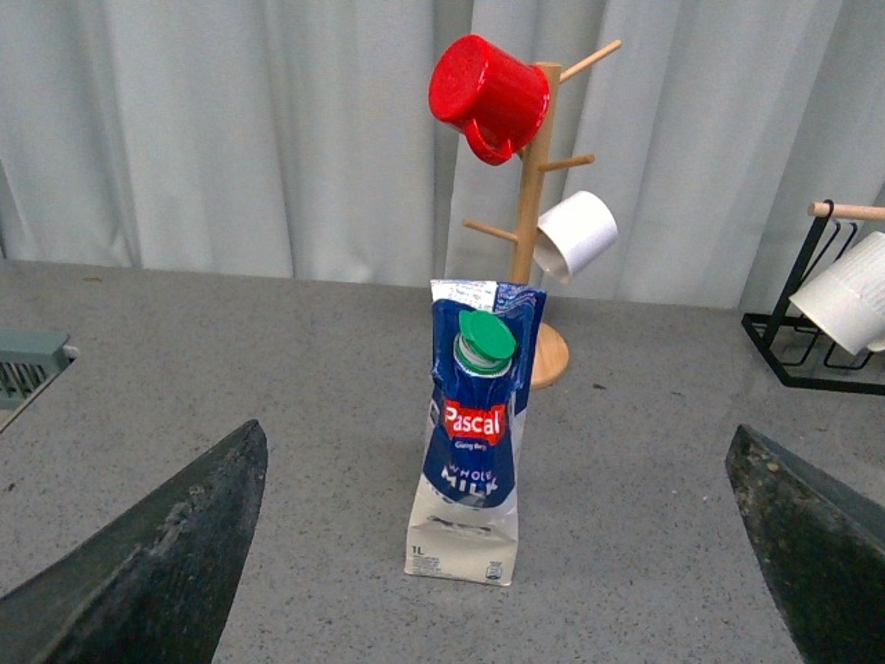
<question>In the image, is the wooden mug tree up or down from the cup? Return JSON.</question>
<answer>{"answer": "down"}</answer>
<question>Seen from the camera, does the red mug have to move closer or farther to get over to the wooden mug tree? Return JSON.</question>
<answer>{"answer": "farther"}</answer>
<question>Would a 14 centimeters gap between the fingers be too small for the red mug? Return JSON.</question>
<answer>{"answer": false}</answer>
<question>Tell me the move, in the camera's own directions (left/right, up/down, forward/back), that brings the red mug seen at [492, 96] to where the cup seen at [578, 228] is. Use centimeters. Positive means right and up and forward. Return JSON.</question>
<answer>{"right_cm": 9.0, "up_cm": -7.3, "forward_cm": 11.4}</answer>
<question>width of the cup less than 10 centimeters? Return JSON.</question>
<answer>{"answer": true}</answer>
